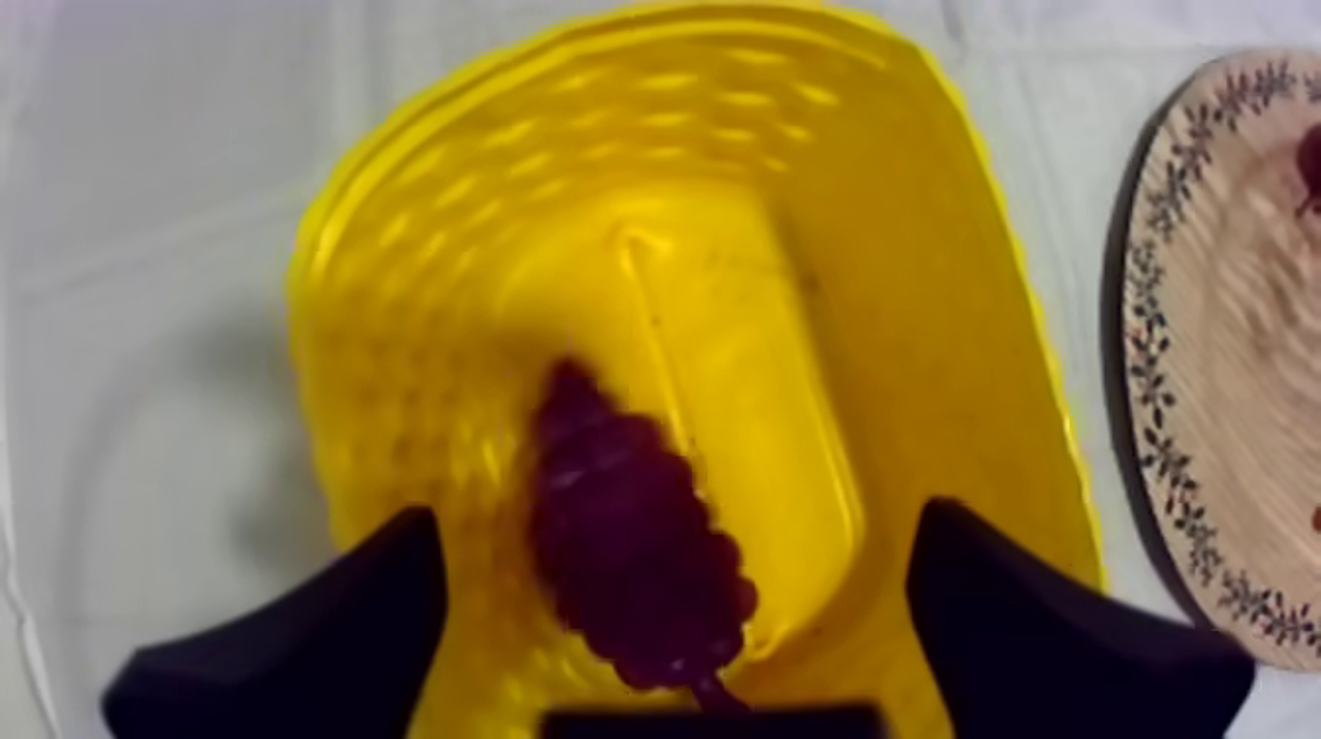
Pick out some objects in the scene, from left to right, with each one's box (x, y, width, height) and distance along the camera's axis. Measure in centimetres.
yellow plastic basket: [289, 4, 812, 733], 29.4 cm
beige patterned plate: [1120, 51, 201, 619], 28.3 cm

